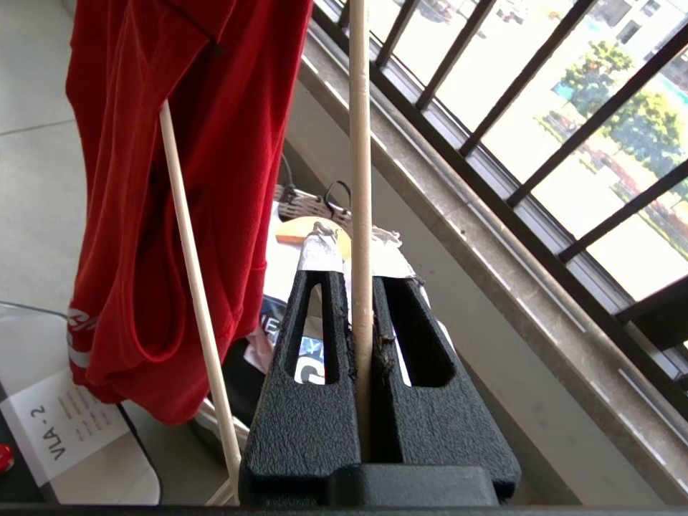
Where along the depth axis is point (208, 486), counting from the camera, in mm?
716 millimeters

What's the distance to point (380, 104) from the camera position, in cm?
95.6 centimeters

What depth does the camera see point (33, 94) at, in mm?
1021 millimeters

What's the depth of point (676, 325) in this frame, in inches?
29.5 inches

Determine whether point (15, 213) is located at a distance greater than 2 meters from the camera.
no

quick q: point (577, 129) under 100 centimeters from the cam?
yes

